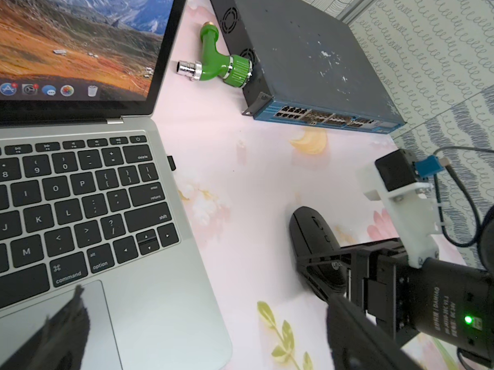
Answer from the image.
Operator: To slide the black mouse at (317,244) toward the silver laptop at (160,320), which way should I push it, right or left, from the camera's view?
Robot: left
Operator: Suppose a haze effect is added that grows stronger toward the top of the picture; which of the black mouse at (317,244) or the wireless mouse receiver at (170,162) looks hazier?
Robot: the wireless mouse receiver
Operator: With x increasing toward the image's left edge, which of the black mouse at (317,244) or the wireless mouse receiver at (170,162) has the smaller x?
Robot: the black mouse
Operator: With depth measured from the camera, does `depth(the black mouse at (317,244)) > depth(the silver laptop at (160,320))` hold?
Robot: yes
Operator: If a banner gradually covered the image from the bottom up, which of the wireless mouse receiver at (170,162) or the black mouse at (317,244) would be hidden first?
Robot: the black mouse
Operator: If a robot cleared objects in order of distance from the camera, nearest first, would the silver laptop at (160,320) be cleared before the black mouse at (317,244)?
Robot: yes
